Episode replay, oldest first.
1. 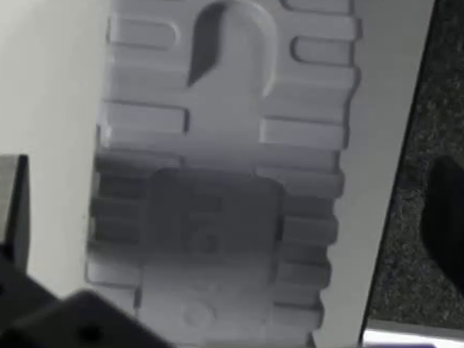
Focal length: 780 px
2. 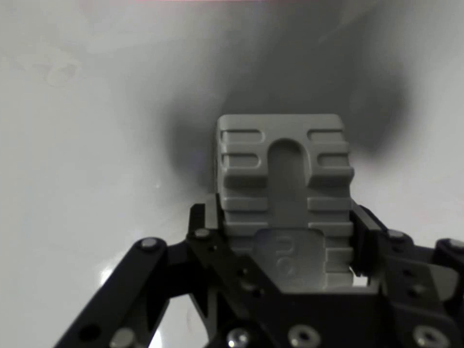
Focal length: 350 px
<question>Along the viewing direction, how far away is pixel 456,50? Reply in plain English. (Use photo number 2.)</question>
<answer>The camera is 183 millimetres from pixel 456,50.</answer>
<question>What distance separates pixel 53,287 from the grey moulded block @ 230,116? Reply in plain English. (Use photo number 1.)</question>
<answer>~98 millimetres</answer>
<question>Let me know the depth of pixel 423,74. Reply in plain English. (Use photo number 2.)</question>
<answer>I'd estimate 184 millimetres.</answer>
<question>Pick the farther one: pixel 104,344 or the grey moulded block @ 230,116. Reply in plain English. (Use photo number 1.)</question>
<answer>The grey moulded block @ 230,116 is deeper.</answer>
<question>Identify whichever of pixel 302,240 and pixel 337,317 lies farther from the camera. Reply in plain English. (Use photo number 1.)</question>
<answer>The farther one is pixel 337,317.</answer>
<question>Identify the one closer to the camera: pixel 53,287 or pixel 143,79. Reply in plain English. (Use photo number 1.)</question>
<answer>Pixel 143,79, I think.</answer>
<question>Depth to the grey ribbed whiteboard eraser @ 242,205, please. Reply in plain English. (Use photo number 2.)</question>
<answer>The grey ribbed whiteboard eraser @ 242,205 sits about 141 millimetres away.</answer>
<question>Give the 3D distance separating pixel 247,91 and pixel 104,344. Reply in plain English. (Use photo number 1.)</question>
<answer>~97 millimetres</answer>
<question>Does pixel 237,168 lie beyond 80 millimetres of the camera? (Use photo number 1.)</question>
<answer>Yes.</answer>
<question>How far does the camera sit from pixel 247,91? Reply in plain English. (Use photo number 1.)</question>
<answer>I'd estimate 180 millimetres.</answer>
